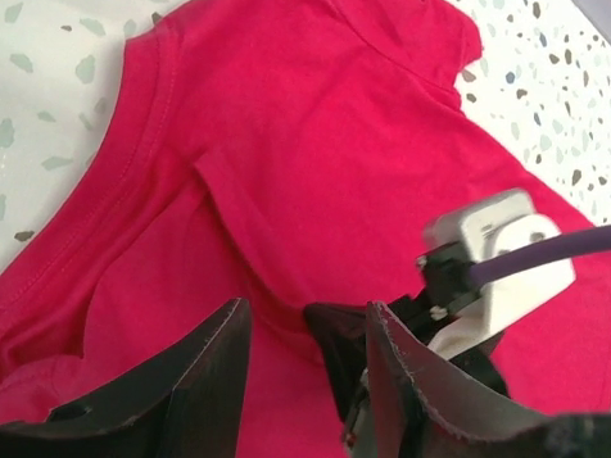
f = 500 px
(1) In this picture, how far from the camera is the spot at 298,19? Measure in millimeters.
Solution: 347 mm.
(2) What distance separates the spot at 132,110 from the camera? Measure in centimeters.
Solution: 28 cm.
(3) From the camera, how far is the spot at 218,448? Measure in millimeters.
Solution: 104 mm.
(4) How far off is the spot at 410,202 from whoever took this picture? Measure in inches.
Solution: 16 in.
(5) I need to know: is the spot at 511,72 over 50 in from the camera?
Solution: No.
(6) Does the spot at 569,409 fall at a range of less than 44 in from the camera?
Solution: Yes.
